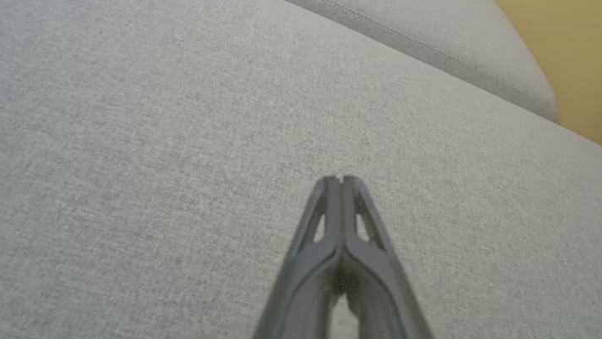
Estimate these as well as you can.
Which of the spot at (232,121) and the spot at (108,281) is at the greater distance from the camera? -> the spot at (232,121)
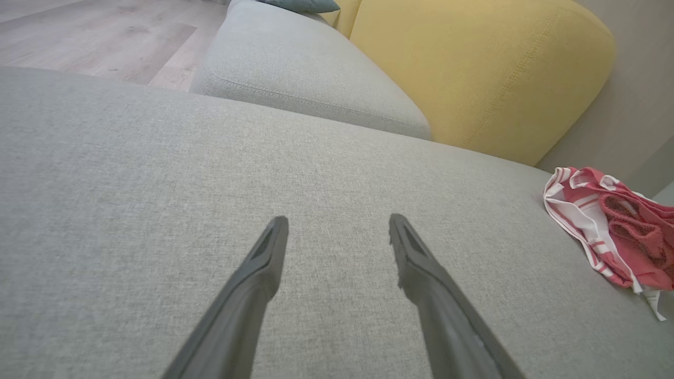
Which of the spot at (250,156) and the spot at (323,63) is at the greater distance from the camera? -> the spot at (323,63)
